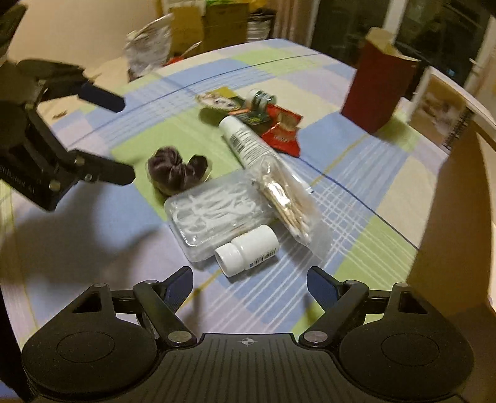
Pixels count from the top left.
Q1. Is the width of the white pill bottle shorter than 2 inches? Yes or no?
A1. yes

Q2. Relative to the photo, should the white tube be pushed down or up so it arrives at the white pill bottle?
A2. down

